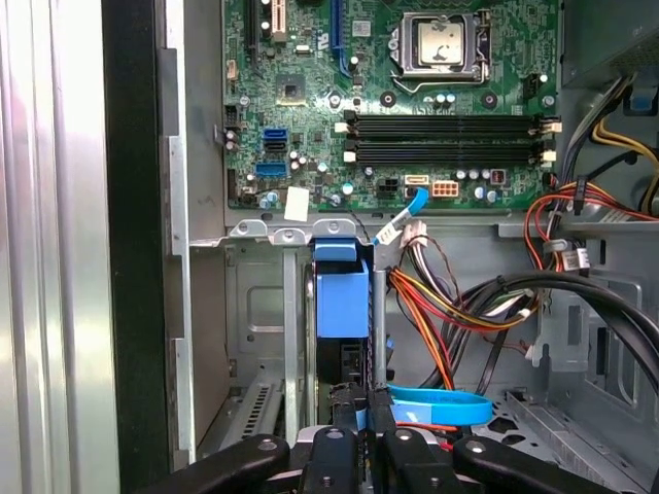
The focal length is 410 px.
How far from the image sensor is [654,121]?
0.314m

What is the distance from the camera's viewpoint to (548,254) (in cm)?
29.4

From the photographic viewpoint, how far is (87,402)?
1.097 ft

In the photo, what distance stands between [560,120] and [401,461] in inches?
11.08

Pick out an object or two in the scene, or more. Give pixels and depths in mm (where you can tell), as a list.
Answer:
- disk (340, 309): 168 mm
- flat blue ribbon cable (439, 403)

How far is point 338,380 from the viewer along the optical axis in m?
0.174

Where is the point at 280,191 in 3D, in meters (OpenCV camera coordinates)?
(-0.037, -0.045, 0.305)

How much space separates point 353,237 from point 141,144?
0.285ft

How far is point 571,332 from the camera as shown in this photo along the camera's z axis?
27.0 centimetres

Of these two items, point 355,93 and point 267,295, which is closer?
point 355,93

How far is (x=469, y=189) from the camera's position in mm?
306

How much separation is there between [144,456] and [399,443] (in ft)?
0.336

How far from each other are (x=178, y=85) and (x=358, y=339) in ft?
0.403

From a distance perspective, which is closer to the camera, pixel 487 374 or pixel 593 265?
pixel 593 265

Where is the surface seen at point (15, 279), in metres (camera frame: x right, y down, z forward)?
(-0.255, 0.022, 0.328)

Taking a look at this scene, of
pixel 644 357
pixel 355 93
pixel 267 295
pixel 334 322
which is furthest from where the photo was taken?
pixel 267 295

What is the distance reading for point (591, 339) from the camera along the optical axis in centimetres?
31.8

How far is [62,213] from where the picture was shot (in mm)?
325
